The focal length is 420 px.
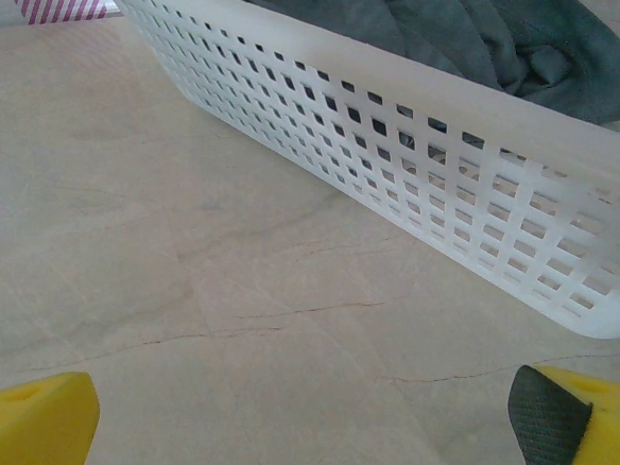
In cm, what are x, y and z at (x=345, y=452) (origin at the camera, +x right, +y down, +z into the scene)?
(1.2, 7.7, 14.4)

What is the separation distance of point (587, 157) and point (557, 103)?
160 mm

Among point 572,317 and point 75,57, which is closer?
point 572,317

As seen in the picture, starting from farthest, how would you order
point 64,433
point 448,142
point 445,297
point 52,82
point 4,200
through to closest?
point 52,82
point 4,200
point 445,297
point 448,142
point 64,433

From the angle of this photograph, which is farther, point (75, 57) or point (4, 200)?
point (75, 57)

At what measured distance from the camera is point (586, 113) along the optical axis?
227 mm

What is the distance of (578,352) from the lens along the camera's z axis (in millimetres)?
161

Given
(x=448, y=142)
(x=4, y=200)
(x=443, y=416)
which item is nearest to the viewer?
(x=448, y=142)

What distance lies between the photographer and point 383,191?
184mm

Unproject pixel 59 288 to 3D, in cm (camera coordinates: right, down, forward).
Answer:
(-12.2, 2.7, 19.8)

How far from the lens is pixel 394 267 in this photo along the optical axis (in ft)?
0.630

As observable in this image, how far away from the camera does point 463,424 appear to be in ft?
0.485

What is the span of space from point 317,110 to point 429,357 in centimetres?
10.7

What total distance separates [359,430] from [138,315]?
10.7 cm

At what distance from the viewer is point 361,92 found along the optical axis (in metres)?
0.137

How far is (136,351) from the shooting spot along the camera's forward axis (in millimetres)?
174

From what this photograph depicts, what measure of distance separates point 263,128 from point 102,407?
0.496 ft

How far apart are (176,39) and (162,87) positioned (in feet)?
0.359

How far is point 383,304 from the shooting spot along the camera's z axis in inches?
7.10

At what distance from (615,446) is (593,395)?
11 millimetres

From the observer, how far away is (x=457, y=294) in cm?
18.1

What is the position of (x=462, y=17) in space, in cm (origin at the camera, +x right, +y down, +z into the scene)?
(8.1, -11.4, 22.3)

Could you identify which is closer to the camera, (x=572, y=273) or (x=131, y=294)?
(x=572, y=273)
